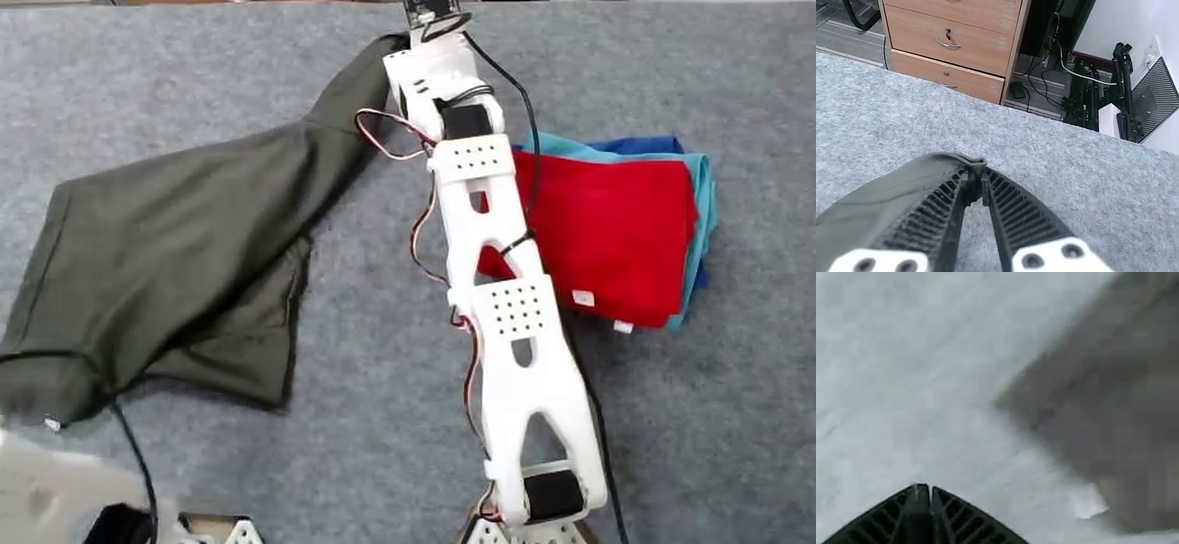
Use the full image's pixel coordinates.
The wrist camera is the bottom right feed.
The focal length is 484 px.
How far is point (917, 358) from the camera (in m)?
0.214
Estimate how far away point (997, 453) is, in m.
0.227
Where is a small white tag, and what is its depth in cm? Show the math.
Position in the image: (1086, 503)
Edges: (1073, 508), (1100, 494)
Apparent size = √((1100 − 1073)² + (508 − 494)²) = 30 px
Actual size ≈ 1.5 cm
Distance = focal length × actual size / apparent size = 484 × 1.5 / 30 = 24.2 cm
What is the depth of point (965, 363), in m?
0.214
